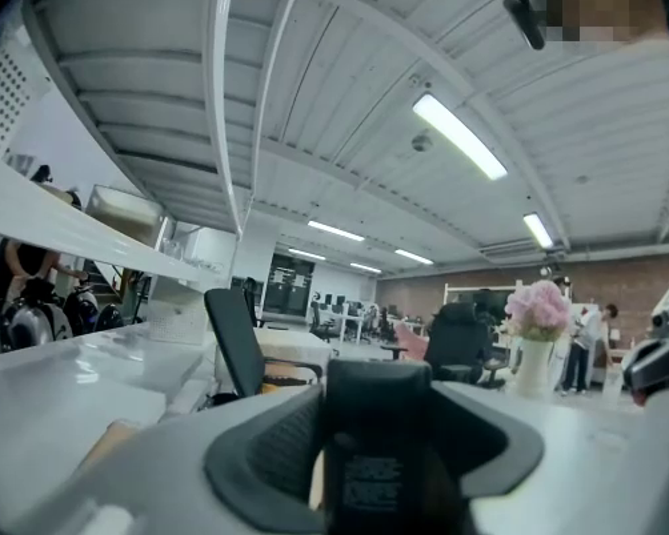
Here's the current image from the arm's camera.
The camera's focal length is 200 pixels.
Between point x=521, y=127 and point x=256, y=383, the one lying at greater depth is point x=521, y=127.
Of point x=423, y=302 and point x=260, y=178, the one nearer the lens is point x=260, y=178.
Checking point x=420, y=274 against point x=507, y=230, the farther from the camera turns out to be point x=420, y=274.
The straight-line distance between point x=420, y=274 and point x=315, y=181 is 12 feet.
